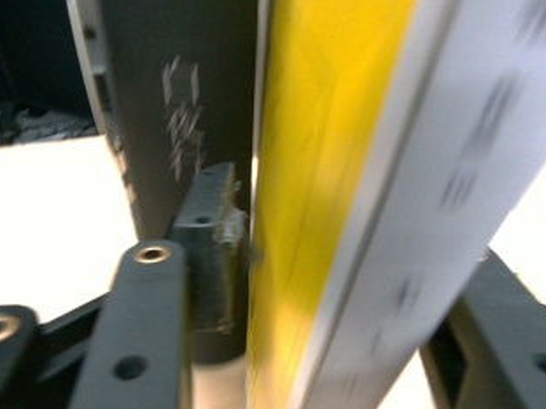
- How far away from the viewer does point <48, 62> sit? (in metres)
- Approx. 1.46 m
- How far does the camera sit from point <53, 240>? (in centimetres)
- Approx. 23 cm
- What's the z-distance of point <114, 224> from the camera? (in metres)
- Approx. 0.25 m
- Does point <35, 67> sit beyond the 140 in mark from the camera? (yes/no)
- No
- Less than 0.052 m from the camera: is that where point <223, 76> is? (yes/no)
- No
